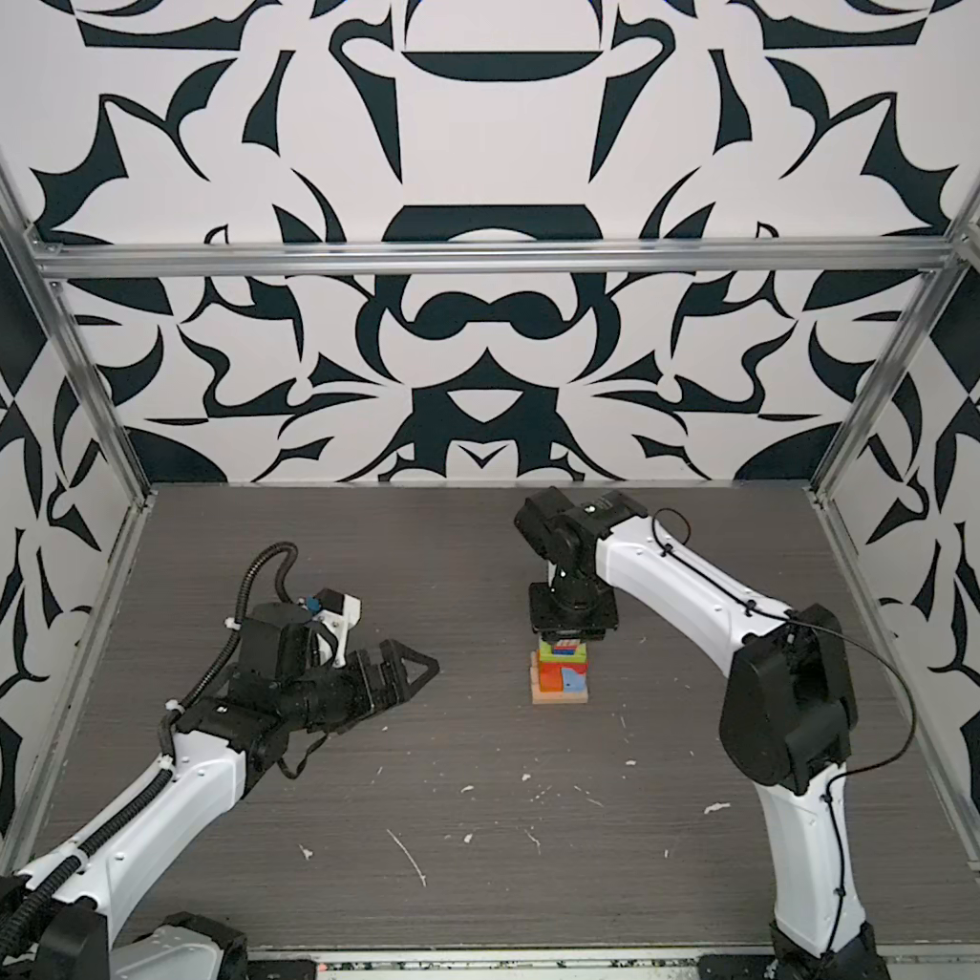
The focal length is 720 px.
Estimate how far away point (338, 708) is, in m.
0.731
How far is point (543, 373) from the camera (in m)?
1.123
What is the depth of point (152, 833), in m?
0.496
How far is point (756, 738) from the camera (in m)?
0.565
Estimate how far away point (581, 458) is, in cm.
124.8
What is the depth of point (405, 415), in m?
1.183
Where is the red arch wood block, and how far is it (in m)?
(551, 675), 0.971 m
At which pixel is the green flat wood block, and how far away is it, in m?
(546, 651), 0.941 m
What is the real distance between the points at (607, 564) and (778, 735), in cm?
21.1
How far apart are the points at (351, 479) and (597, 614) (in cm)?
58.6
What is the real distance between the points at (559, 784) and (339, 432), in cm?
65.7
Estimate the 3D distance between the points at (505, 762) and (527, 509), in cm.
33.7
